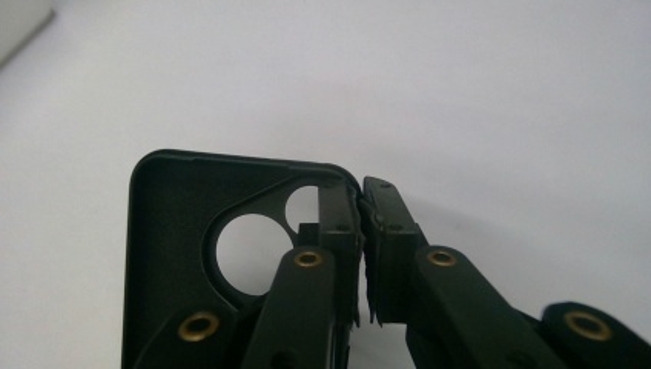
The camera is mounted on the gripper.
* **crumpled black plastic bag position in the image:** crumpled black plastic bag not visible
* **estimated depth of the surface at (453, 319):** 5.2 cm
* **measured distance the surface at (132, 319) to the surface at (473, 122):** 19.5 cm
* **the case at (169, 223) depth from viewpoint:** 9.8 cm
